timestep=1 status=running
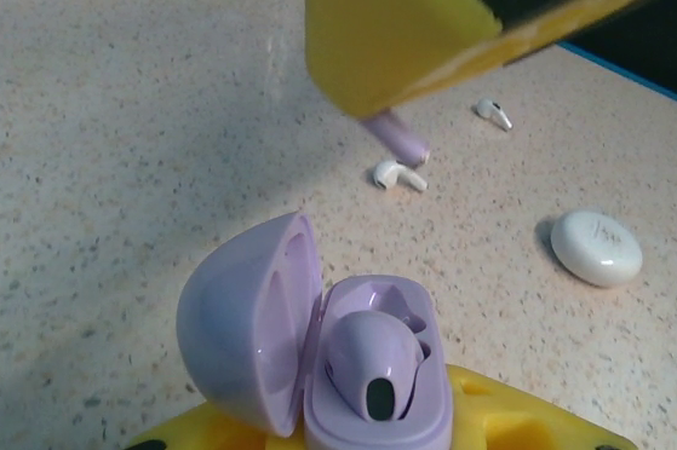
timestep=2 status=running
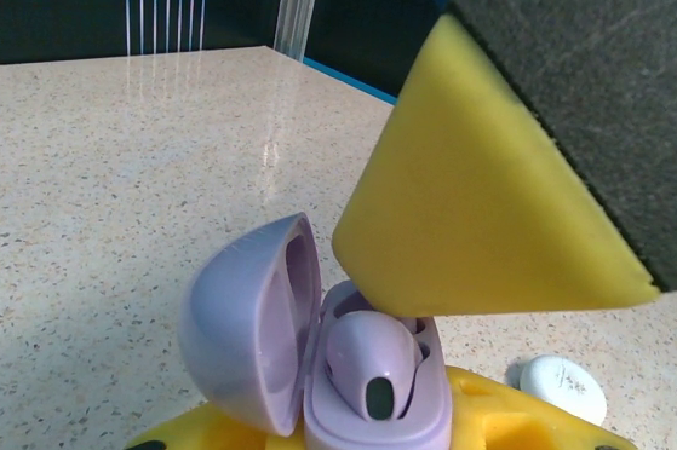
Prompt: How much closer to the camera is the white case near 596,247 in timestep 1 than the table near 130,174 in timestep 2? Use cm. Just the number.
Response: 11.6

